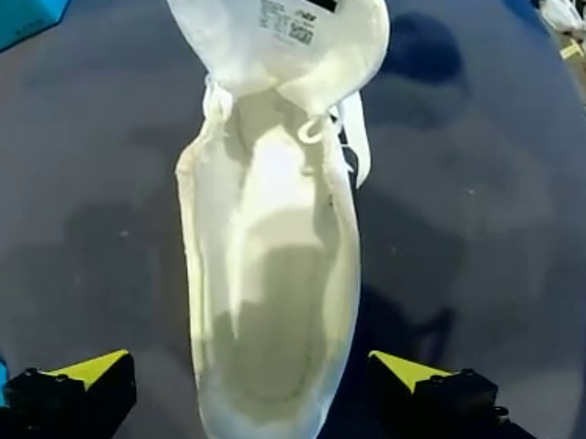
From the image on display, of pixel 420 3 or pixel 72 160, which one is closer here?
pixel 72 160

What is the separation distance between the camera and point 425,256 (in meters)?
0.23

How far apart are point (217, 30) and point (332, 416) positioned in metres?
0.24

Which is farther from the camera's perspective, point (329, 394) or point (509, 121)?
point (509, 121)

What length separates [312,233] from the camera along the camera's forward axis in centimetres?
21.9

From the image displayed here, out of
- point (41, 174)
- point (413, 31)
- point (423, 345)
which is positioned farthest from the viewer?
point (413, 31)

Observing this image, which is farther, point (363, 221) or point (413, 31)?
point (413, 31)

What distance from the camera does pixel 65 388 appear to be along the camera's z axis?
0.181ft

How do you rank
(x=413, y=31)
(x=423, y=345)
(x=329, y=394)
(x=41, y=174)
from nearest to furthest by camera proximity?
(x=329, y=394) < (x=423, y=345) < (x=41, y=174) < (x=413, y=31)

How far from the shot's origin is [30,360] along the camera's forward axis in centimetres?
20.2

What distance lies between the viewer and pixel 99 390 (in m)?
0.07

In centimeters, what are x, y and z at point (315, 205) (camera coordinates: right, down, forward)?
(1.5, -0.9, 22.0)

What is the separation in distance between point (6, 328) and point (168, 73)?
28.6 centimetres

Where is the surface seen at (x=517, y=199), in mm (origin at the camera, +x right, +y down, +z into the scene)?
(195, -19, 235)

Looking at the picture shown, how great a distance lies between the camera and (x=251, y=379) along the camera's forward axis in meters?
0.20

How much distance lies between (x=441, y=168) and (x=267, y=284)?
161mm

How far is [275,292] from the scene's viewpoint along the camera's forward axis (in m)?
0.21

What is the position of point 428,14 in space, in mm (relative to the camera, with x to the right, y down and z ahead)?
(150, -215, 277)

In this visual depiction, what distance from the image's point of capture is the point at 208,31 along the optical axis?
0.348ft

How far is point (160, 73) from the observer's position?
258 millimetres

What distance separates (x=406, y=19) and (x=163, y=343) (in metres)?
0.37

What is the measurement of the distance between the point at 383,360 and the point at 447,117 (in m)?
0.23

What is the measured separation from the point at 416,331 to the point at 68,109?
361mm
